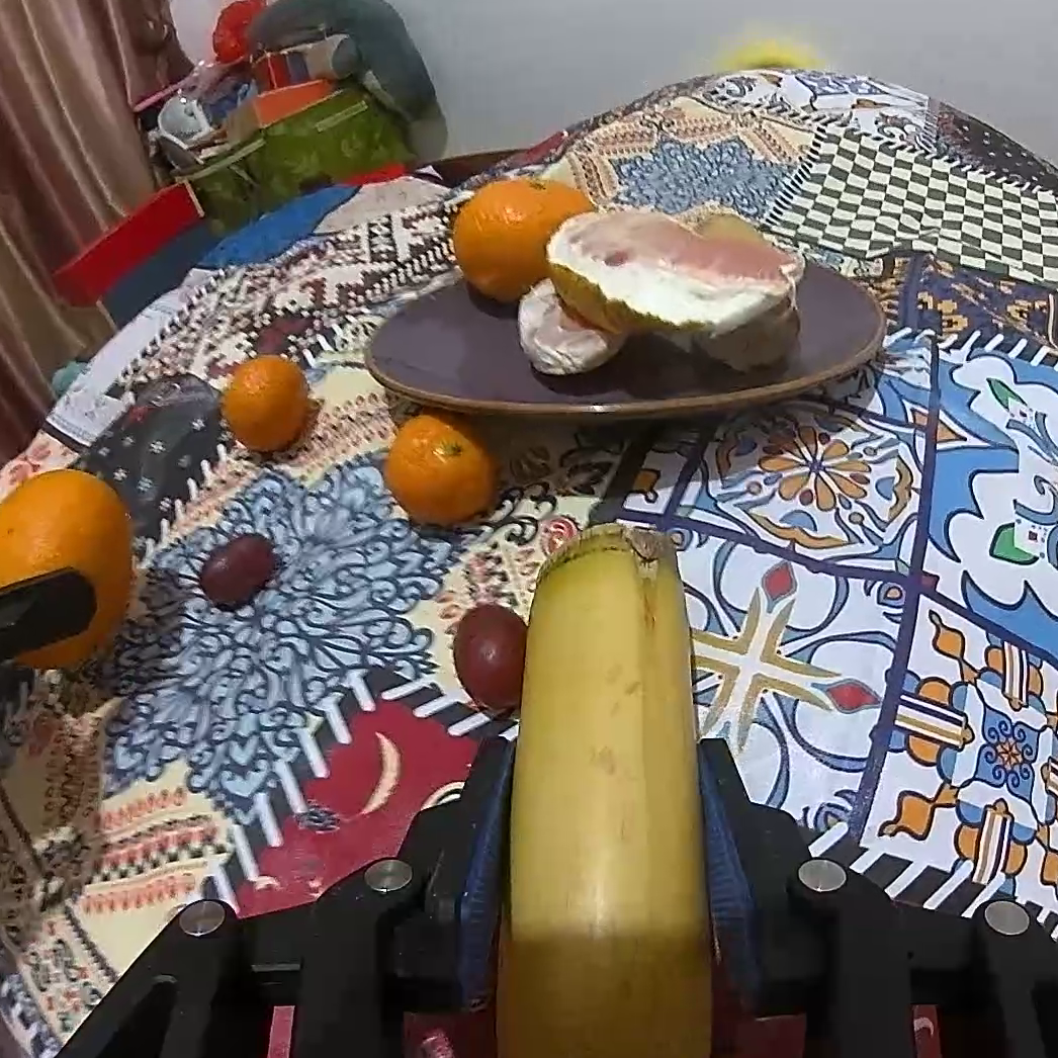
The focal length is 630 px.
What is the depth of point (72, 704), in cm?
15.6
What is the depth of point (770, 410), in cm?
18.3
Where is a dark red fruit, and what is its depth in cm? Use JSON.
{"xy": [489, 642], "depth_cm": 13.8}
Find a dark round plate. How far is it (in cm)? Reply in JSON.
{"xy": [449, 350], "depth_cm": 22.3}
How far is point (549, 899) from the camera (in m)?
0.090
